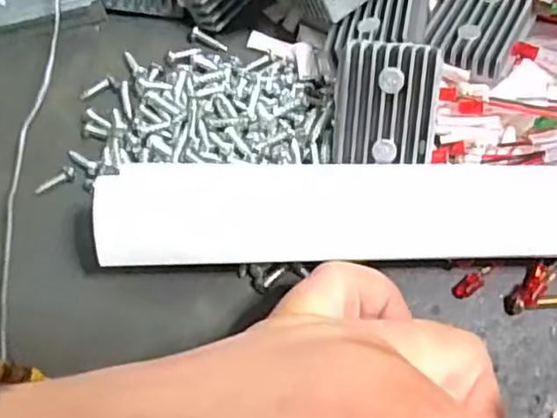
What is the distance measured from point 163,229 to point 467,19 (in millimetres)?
128

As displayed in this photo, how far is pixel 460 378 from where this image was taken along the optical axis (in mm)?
149

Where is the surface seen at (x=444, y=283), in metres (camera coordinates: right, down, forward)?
(0.055, 0.024, 0.205)

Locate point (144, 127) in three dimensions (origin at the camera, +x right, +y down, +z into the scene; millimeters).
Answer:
(-46, -29, 224)

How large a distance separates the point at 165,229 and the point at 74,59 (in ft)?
0.287

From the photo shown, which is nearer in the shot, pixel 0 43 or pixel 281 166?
pixel 281 166

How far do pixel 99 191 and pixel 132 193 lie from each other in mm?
10

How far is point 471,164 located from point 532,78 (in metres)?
0.037

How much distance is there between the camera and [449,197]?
0.693ft

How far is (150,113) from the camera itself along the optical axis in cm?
22.7

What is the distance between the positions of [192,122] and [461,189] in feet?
0.316

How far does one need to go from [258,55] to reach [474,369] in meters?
0.140

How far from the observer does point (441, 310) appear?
7.98 inches

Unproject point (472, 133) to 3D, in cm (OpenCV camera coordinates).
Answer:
(6.9, -2.7, 21.8)

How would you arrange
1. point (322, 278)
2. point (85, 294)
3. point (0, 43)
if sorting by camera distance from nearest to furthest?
point (322, 278)
point (85, 294)
point (0, 43)

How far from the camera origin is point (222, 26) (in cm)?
23.9

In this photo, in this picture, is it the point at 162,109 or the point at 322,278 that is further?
the point at 162,109

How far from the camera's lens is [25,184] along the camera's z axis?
0.714 feet

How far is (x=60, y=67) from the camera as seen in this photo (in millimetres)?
240

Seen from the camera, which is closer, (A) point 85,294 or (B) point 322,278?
(B) point 322,278

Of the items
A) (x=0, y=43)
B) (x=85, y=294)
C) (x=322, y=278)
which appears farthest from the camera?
(x=0, y=43)

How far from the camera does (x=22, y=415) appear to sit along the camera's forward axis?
118 millimetres

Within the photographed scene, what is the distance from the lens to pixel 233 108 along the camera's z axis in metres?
0.223
